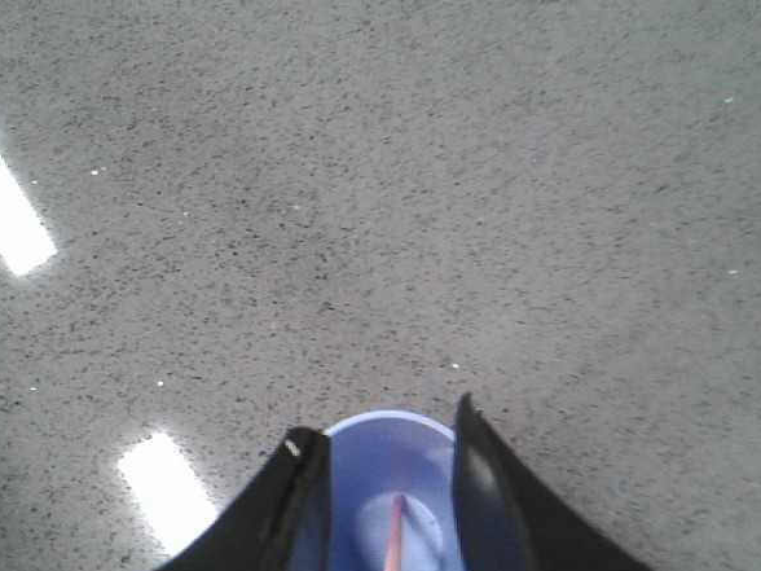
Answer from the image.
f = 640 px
remaining fingertip advance to the cup at pixel (356, 497): 6.1in
remaining fingertip advance to the chopstick at pixel (392, 558): 4.8in
Wrist camera up/down from the gripper's centerline toward the cup at pixel (356, 497): Down
the cup at pixel (356, 497) side relative to gripper (left/right): Left
wrist-cam vertical offset from the gripper axis to the chopstick at pixel (392, 558): Down by 5.2in
